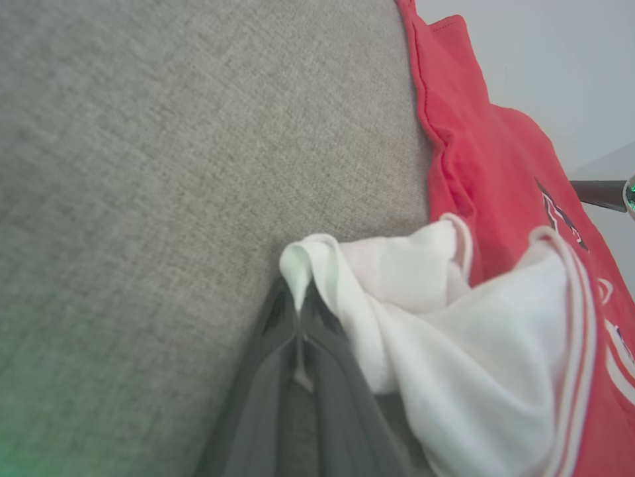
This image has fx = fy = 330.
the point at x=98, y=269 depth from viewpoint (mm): 61
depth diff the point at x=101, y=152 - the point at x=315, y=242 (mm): -20
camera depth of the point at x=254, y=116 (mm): 91
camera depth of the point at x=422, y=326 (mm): 83
